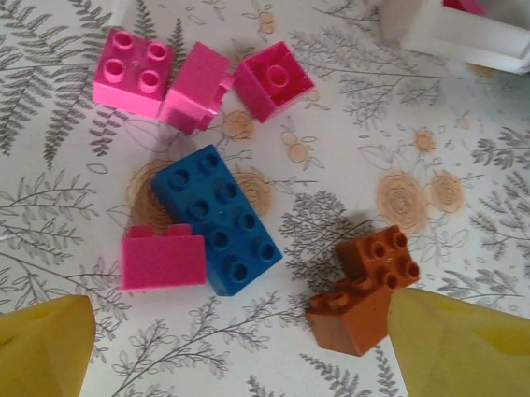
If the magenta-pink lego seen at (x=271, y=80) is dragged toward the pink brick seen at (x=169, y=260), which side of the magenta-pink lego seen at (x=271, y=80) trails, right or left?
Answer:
right
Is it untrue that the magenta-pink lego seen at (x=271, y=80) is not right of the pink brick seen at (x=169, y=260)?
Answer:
yes
